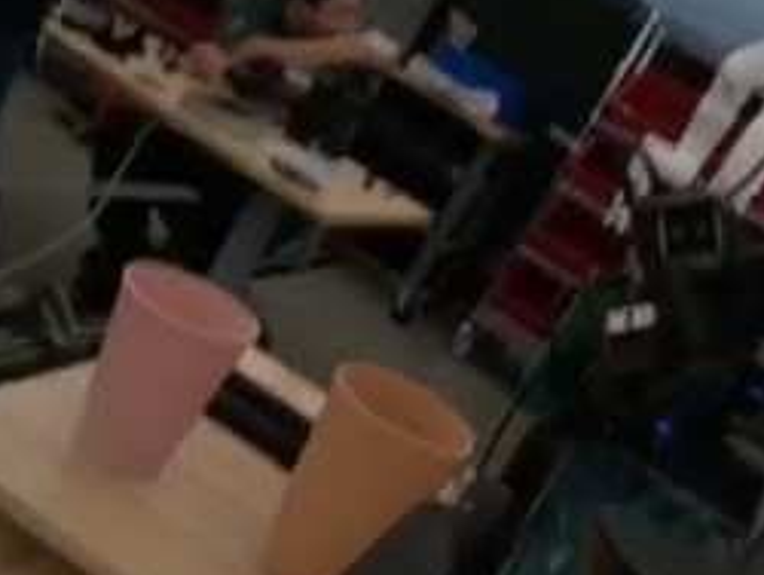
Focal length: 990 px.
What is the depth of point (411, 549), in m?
0.093
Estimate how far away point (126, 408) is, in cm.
55.7
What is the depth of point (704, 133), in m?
2.697
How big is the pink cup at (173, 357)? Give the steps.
Actual span ≈ 12.5 cm
Endpoints: (133, 477), (199, 280)
Apparent span = √((199 - 133)² + (477 - 280)²) = 208 px
